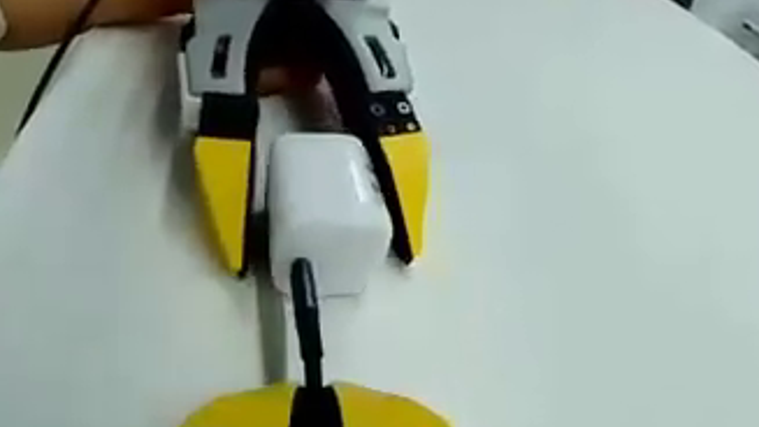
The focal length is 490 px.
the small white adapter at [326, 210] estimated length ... 6 cm
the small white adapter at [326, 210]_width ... 4 cm
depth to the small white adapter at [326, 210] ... 16 cm
